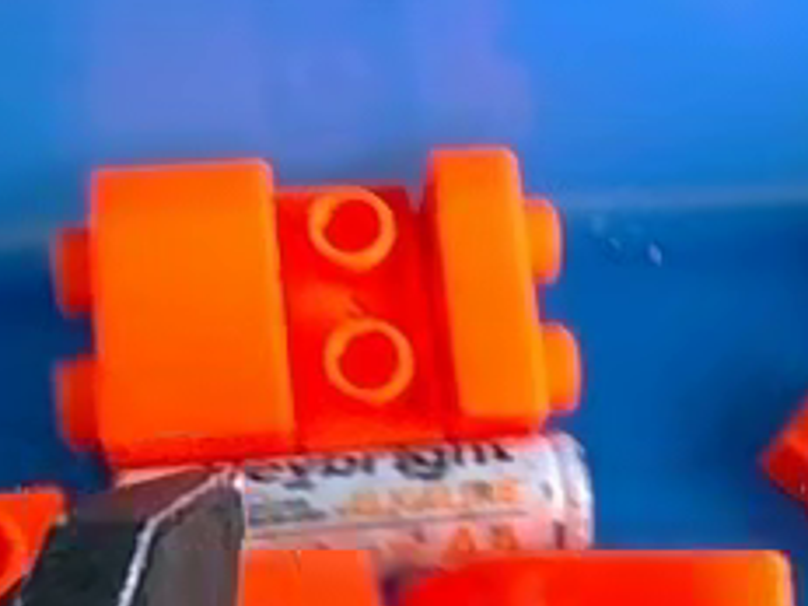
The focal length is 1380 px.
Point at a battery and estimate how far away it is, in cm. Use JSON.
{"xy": [424, 509], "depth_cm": 13.4}
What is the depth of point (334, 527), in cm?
13.3
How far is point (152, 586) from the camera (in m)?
0.081
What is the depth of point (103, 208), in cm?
13.9
